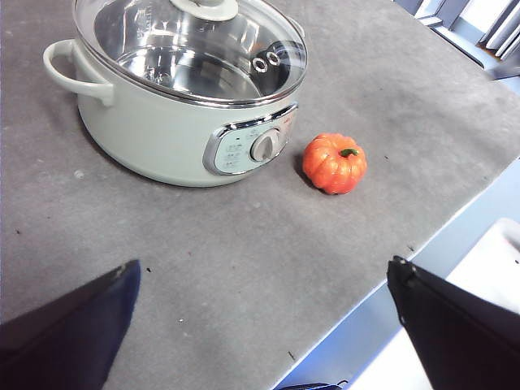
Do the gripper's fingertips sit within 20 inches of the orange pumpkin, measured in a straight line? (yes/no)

yes

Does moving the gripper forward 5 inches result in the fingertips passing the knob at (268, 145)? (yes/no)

no

